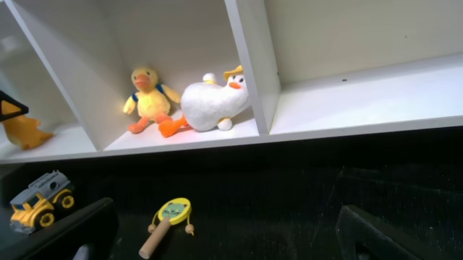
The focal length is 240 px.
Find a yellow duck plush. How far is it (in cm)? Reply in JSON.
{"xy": [150, 100], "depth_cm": 46.7}
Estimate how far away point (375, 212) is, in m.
0.269
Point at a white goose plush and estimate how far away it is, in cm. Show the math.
Position in the image: (214, 102)
Opposite edges: (196, 83), (208, 129)
Apparent size = √((208 - 196)² + (129 - 83)²) = 48 px
Real size ≈ 7.5 cm
Distance from the camera = focal length × real size / apparent size = 240 × 7.5 / 48 = 37.5 cm
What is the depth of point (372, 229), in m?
0.078
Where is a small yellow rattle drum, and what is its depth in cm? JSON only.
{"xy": [172, 213], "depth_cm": 34.1}
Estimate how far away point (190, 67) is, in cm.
48.3
